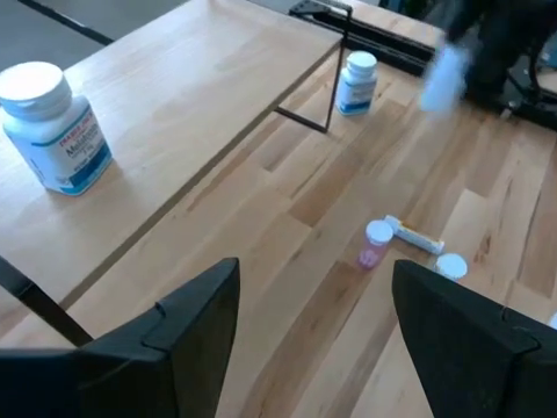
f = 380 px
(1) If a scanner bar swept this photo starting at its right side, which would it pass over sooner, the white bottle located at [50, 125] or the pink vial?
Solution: the pink vial
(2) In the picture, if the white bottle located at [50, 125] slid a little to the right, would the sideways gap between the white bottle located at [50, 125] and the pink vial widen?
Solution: no
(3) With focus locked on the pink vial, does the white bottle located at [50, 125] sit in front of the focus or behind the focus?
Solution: in front of the focus
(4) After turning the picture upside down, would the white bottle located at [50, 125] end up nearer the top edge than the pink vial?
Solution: no
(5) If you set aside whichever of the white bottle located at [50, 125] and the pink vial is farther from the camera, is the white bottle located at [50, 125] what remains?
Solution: yes
